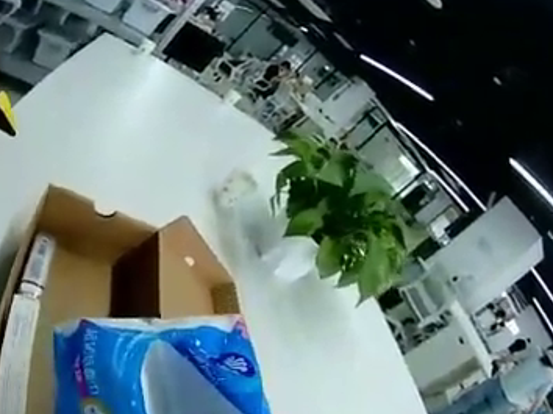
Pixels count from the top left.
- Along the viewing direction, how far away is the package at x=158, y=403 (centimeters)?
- Approximately 9.9 cm.
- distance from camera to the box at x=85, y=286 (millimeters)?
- Approximately 345 mm.
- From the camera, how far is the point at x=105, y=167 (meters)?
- Approximately 0.549 m.
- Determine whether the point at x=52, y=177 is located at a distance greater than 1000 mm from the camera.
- Nope.
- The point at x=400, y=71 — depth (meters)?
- Approximately 5.183 m.
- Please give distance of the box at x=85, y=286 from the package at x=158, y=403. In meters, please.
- Approximately 0.312 m.
